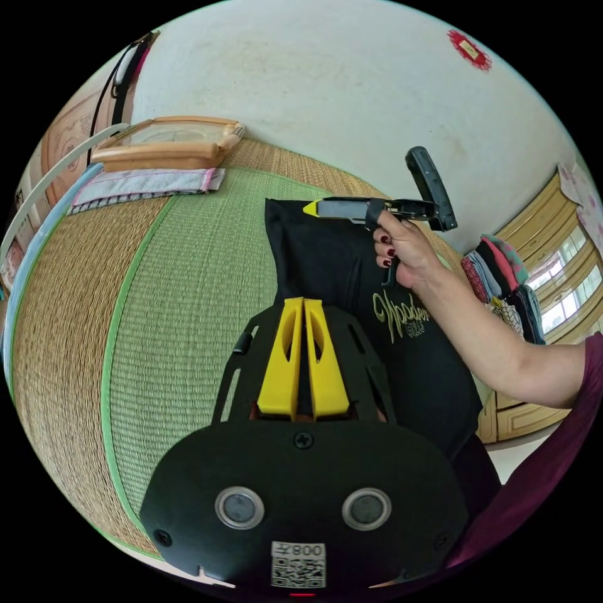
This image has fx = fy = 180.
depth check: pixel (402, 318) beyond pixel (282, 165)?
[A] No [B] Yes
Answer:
A
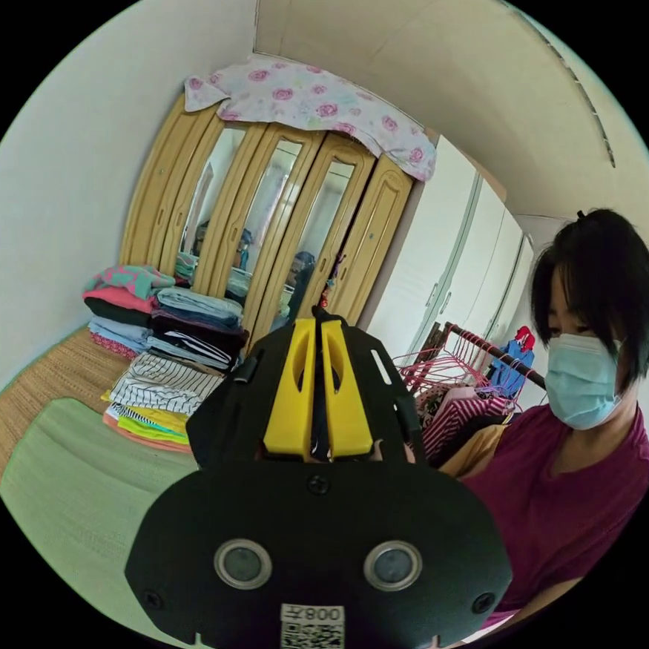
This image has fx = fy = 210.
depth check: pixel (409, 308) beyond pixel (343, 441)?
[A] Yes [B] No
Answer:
A
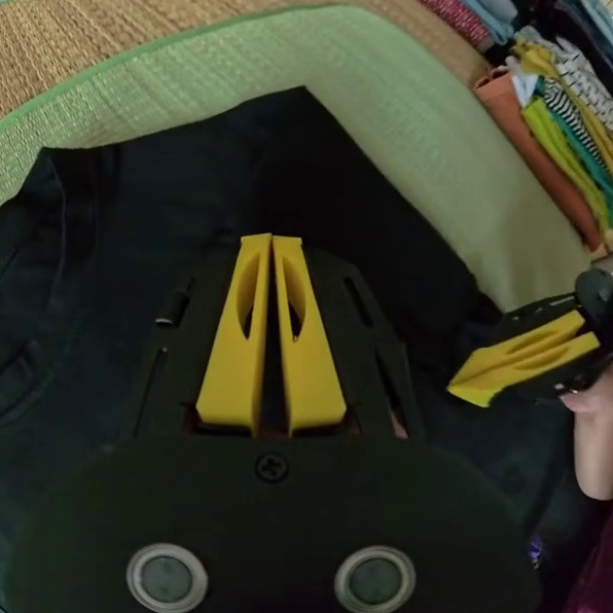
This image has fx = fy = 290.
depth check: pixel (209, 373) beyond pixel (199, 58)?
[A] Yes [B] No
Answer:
B
